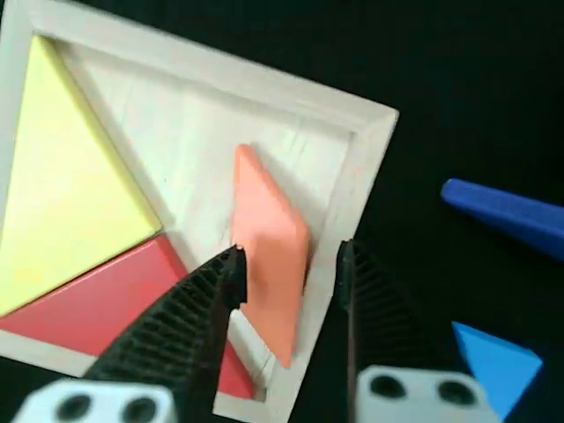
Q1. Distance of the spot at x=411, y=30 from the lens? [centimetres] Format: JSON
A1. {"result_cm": 13.1}

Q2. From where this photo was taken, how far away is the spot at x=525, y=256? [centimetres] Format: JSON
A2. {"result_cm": 14.6}

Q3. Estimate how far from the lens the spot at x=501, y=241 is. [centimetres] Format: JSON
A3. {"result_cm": 14.5}

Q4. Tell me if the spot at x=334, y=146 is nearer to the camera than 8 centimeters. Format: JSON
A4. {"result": false}

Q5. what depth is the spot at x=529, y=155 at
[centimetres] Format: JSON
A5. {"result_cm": 13.9}

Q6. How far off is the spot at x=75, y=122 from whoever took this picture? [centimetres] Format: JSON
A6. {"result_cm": 13.1}

